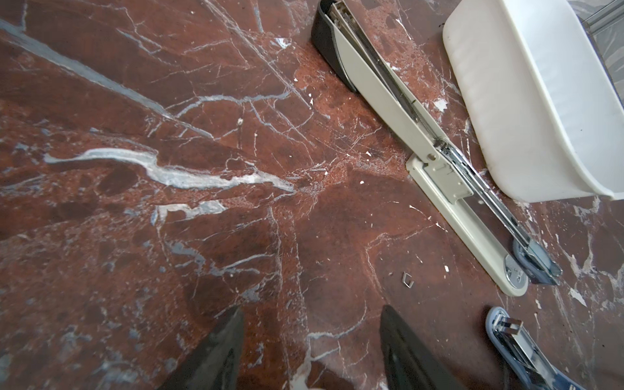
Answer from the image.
Relative to the camera, the tray at (526, 101) sits at a depth of 7.4 inches.
The surface at (354, 370) is at a depth of 5.3 inches.
Between the tray at (526, 101) and the long grey stapler at (398, 111), the distance is 4.7 inches.
Seen from the camera, the long grey stapler at (398, 111) lies at a depth of 6.8 inches.
The photo places the surface at (300, 195) at a depth of 5.9 inches.
Between the surface at (163, 90) and the surface at (231, 346), the distance is 5.5 inches.
The estimated distance from the surface at (99, 327) to the surface at (535, 180) is 12.6 inches.
